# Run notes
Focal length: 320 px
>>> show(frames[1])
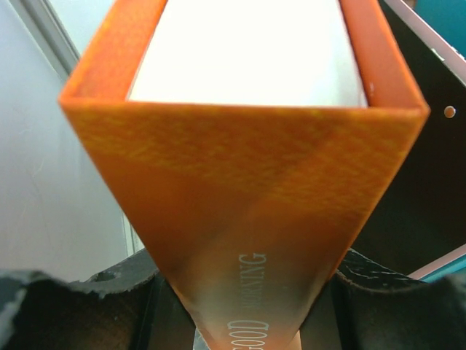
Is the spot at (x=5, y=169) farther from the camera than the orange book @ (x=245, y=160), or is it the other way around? the spot at (x=5, y=169)
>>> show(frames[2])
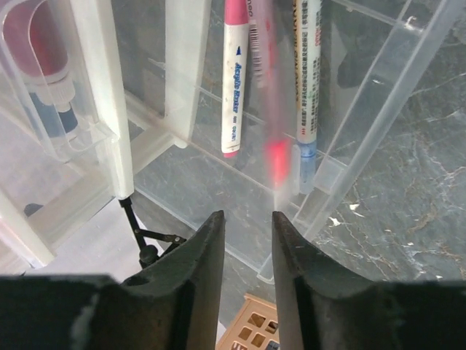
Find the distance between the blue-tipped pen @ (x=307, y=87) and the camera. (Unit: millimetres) around 150mm
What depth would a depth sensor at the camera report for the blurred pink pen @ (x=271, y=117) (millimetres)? around 199mm
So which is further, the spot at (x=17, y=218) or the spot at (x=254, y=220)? the spot at (x=254, y=220)
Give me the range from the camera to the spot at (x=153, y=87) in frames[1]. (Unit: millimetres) around 62mm
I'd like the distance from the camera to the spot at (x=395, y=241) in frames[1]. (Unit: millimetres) around 266mm
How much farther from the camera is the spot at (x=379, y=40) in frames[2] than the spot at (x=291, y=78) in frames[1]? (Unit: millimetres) 72mm
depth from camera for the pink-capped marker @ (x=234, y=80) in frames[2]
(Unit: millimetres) around 175mm
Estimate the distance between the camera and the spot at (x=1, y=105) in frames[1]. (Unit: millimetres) around 283mm
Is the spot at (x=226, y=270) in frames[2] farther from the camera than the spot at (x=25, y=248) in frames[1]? yes
